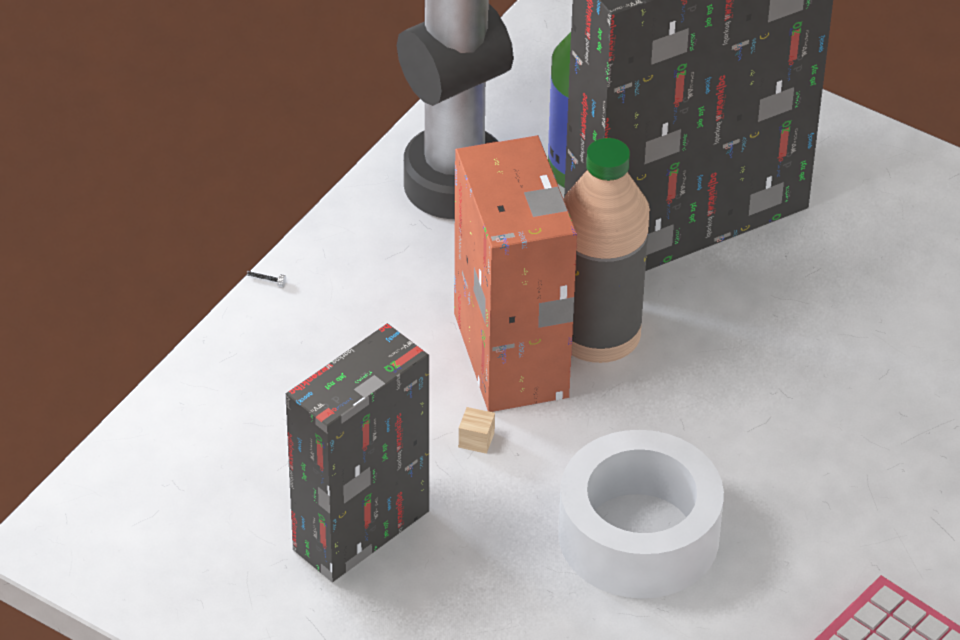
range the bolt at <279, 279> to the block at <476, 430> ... 0.7 feet
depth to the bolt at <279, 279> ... 8.0 feet
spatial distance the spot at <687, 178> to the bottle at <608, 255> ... 0.4 feet
